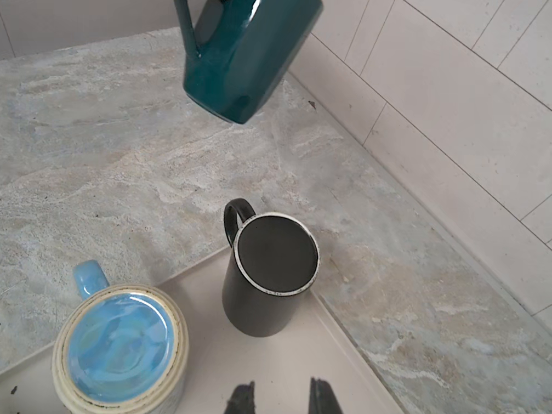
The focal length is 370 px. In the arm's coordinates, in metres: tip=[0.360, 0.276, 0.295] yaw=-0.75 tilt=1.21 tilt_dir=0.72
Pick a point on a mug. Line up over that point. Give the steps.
Mug: pixel (249, 33)
Going straight down, the gripper lands: below the image
Error right in the image ≈ -0.013 m
Error up in the image ≈ 0.228 m
Image right, in the arm's axes = (cos(yaw), sin(yaw)) = (cos(-0.75), sin(-0.75)) = (0.732, -0.682)
Image up, in the arm's axes = (-sin(yaw), cos(yaw)) = (0.682, 0.732)
Move = error right × image right + error up × image up = -0.013 × (0.732, -0.682) + 0.228 × (0.682, 0.732) = (0.146, 0.176) m
Goal = tip + move = (0.360, 0.276) + (0.146, 0.176) = (0.506, 0.452) m
Distance to move = √(0.146² + 0.176²) = 0.229 m
Lined up already (within 0.02 m)? 0.229 ≥ 0.02, so no
